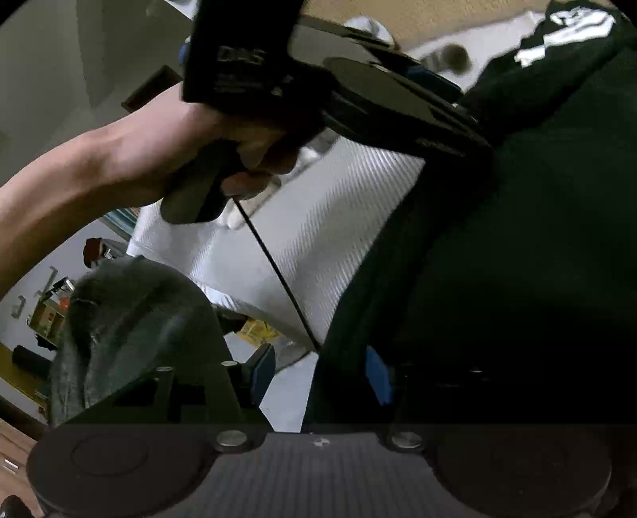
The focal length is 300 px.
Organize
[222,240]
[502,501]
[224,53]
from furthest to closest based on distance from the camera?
1. [222,240]
2. [224,53]
3. [502,501]

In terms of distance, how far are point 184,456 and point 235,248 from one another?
0.447m

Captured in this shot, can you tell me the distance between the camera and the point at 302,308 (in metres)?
0.307

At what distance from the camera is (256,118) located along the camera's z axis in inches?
4.23

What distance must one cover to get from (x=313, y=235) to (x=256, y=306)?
0.129 meters

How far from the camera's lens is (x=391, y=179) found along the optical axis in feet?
0.897

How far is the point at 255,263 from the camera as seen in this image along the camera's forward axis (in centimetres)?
40.3

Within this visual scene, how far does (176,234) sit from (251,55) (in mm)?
511

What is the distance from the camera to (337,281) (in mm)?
269

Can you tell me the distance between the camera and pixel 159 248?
51.6 centimetres

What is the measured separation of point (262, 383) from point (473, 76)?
41.0 cm

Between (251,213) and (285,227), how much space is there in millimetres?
125

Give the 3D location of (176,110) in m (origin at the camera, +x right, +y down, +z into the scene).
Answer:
(-0.063, -0.073, 0.102)

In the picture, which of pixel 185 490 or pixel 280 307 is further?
pixel 280 307

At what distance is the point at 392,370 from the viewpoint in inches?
3.72

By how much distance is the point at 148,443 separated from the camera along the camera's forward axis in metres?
0.047

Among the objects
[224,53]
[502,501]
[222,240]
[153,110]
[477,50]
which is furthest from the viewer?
[222,240]

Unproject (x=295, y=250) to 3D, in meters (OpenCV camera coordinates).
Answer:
(-0.029, -0.034, 0.342)

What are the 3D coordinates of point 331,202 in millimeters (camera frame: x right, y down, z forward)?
(12, -88, 335)

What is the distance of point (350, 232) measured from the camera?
0.282 meters

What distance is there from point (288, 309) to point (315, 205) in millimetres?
131

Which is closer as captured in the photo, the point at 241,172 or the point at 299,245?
the point at 241,172

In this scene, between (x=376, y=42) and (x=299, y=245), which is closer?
(x=376, y=42)
